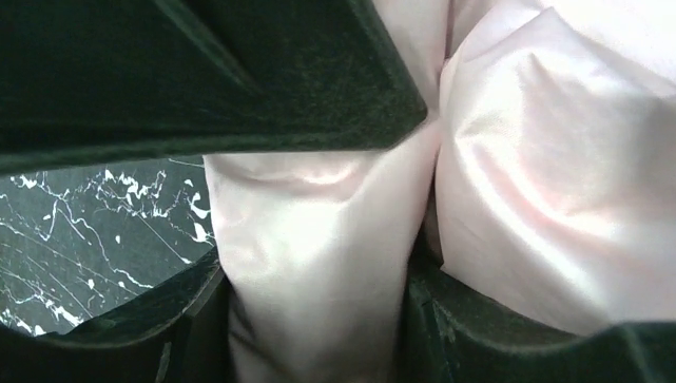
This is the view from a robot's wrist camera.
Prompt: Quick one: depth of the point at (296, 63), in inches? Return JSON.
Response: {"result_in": 2.7}

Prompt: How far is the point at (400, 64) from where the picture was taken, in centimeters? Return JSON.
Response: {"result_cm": 8.2}

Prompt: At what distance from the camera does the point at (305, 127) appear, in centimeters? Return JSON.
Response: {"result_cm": 7.8}

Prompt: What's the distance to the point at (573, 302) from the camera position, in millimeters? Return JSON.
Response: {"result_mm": 105}

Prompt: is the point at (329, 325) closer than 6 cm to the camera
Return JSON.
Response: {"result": false}

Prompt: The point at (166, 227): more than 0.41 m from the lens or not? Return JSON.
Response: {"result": false}

